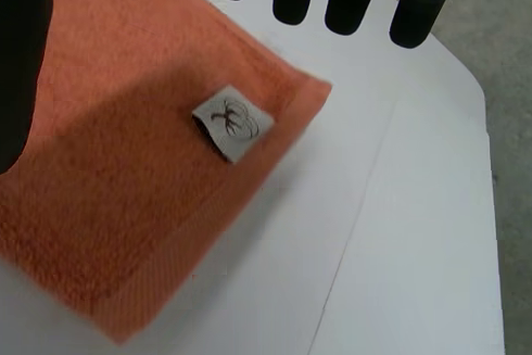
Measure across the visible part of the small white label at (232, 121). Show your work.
Real size ≈ 3.5 cm
Edges: (209, 98), (253, 142)
Size in the image = √((253 - 209)² + (142 - 98)²) = 62 px
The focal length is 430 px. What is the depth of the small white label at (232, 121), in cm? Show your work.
Distance = focal length × real size / size in the image = 430 × 3.5 / 62 = 24.3 cm
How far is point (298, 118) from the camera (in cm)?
28.1
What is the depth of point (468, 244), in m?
0.32
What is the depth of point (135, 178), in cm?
19.2
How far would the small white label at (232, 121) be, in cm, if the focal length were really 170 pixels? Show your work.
Distance = focal length × real size / size in the image = 170 × 3.5 / 62 = 9.6 cm
